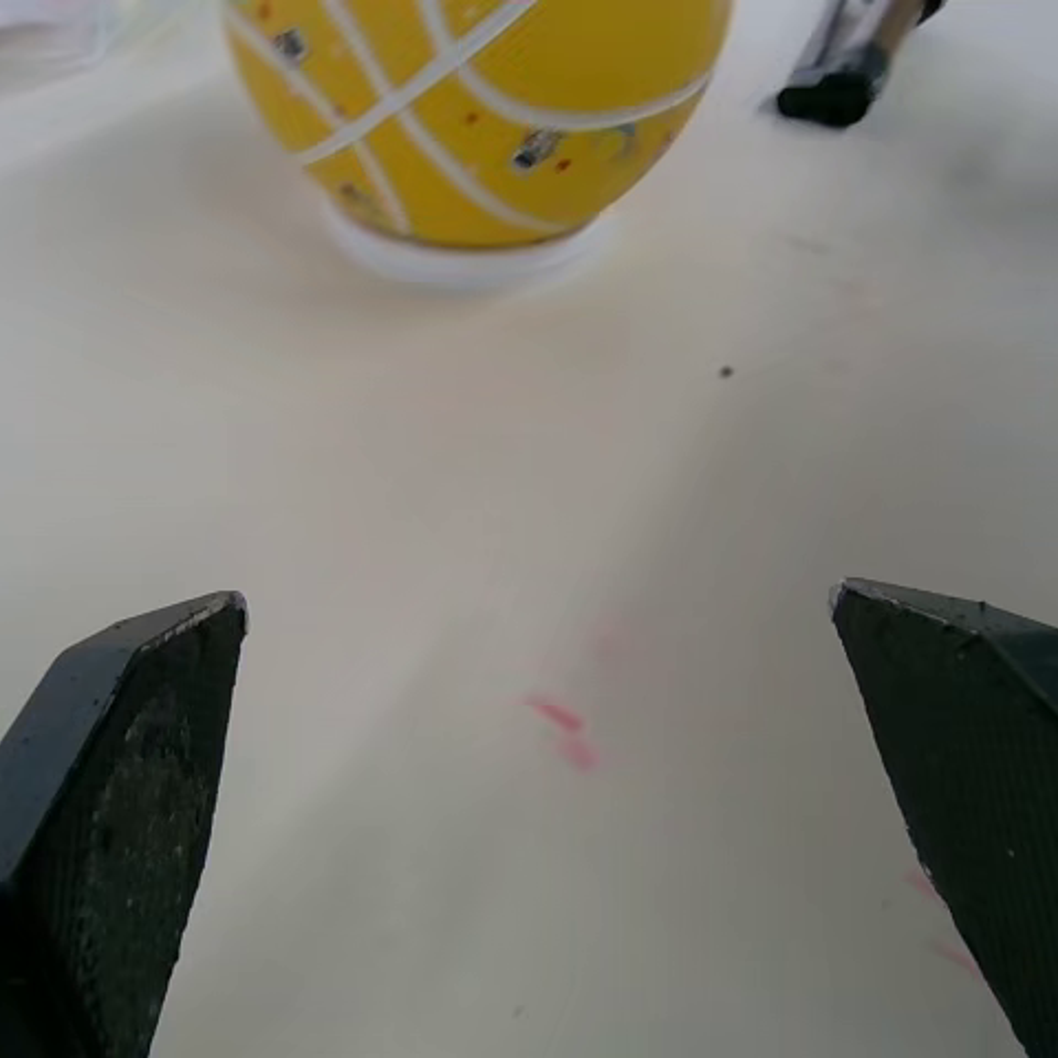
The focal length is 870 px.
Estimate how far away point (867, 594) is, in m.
0.096
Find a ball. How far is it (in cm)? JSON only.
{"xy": [461, 122], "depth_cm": 25.0}
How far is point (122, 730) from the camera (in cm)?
6.7
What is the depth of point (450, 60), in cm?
23.9
